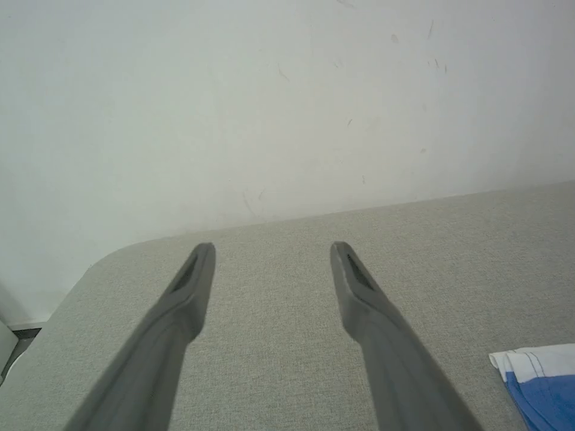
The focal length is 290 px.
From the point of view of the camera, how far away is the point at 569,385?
0.210 meters

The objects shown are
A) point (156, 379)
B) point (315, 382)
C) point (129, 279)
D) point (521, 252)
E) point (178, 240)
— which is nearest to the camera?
point (156, 379)

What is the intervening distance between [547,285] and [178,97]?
1.986 ft

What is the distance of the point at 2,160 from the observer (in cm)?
58.6

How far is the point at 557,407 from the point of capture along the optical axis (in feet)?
0.666

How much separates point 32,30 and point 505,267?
791mm

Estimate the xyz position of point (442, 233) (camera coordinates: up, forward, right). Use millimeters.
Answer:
(-25, 411, 214)

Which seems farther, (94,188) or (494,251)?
(94,188)

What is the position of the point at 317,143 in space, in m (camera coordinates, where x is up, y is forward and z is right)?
(0.145, 0.597, 0.059)

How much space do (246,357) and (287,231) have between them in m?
0.224

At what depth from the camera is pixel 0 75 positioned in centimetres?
49.6

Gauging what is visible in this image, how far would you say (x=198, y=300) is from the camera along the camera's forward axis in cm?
8.2

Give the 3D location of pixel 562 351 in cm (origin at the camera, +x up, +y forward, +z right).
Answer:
(-11.3, 23.8, 22.8)

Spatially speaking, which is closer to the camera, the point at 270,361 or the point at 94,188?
the point at 270,361

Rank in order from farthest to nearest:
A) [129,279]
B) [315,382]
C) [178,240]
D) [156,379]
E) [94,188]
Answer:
[94,188] > [178,240] > [129,279] > [315,382] > [156,379]

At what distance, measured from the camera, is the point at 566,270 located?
0.315 metres

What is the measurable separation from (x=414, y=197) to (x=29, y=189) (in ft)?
2.841

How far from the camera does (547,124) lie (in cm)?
59.0

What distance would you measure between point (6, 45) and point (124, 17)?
0.225 metres

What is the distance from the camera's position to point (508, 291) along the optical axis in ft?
1.003

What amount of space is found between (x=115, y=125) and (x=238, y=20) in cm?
30.8

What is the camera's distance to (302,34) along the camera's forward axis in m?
0.487
